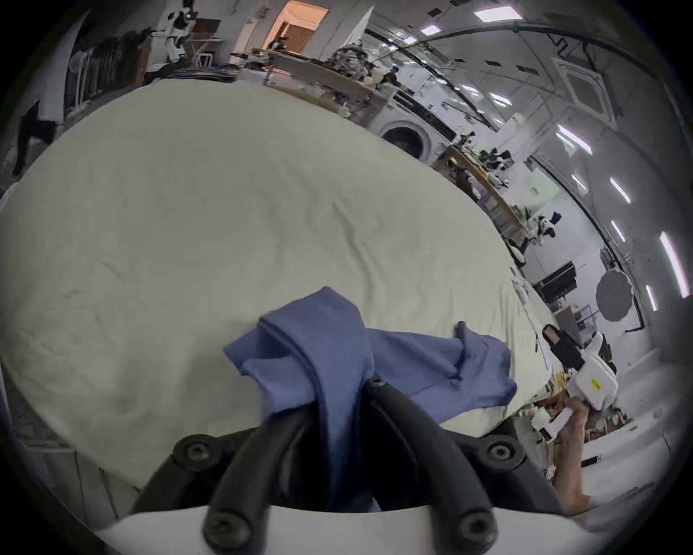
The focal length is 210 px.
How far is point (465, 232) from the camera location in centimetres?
69.3

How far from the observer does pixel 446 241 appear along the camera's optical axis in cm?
53.7

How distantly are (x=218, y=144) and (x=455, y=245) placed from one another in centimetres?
65.0

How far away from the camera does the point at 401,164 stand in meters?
0.721

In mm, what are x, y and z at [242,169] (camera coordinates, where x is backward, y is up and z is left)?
(-278, 177, 171)

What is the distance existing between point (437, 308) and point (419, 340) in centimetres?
10.2

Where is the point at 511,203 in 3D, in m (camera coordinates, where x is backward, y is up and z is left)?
(-1.742, 0.841, -1.860)

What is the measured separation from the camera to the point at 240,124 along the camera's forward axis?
339 millimetres

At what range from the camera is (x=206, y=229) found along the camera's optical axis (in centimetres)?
20.6

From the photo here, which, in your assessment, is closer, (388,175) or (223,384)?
(223,384)

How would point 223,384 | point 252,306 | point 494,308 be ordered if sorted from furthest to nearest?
point 494,308 → point 252,306 → point 223,384

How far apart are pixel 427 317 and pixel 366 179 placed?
1.165ft

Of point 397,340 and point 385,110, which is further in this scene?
point 385,110

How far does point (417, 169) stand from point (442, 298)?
0.694 m

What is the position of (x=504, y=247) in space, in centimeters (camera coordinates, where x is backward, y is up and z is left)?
(-107.8, 20.1, -102.3)

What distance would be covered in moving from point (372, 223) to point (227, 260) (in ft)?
0.875

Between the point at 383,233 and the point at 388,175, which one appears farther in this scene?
the point at 388,175

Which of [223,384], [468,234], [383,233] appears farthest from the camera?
[468,234]

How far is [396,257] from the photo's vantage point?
369 millimetres

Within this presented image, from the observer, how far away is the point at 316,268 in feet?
0.872

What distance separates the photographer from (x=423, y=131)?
3.833 ft

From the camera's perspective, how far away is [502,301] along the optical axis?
58.8 centimetres

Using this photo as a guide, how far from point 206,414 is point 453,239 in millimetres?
697
